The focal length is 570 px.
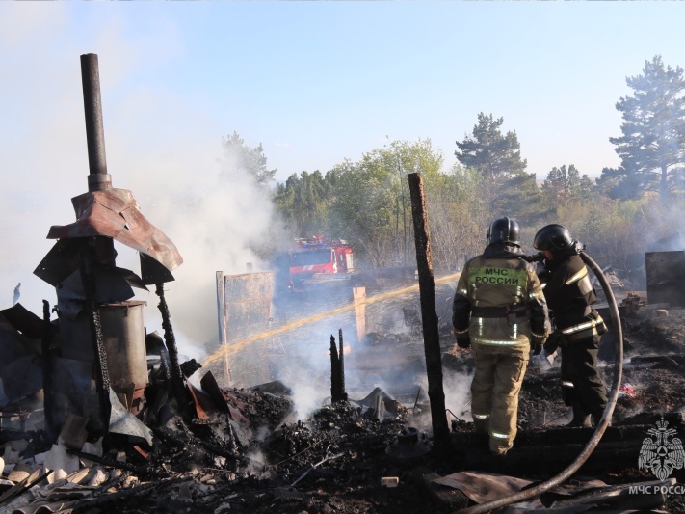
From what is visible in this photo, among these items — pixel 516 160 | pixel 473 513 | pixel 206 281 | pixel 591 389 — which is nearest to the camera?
pixel 473 513

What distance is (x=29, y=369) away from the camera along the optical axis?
6468mm

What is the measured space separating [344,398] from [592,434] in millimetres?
3233

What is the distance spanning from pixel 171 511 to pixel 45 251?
26938mm

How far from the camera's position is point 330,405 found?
22.5 ft

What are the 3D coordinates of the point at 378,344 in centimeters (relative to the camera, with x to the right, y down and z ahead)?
(92, 226, 1459)

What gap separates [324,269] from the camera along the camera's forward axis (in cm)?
2362

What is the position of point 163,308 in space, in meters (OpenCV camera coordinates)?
(-2.03, 0.58, 6.43)

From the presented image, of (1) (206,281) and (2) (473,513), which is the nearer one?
(2) (473,513)

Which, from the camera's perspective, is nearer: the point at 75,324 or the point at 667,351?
the point at 75,324

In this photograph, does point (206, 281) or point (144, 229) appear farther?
point (206, 281)

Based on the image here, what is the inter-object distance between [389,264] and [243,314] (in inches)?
993

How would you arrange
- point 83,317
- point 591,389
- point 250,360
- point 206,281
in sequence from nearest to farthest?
1. point 591,389
2. point 83,317
3. point 250,360
4. point 206,281

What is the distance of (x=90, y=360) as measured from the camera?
242 inches

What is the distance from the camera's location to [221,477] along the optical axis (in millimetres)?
5265

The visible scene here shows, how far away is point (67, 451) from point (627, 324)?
10600mm

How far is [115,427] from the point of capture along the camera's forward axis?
5.62m

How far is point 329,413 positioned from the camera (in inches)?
260

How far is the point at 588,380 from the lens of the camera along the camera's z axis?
5.27m

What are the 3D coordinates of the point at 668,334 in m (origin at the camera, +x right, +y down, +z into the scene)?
(6.07, 1.44, 10.50)

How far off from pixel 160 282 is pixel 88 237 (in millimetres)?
1046

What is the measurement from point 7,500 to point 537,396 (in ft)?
18.4

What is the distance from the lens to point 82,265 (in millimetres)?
5968
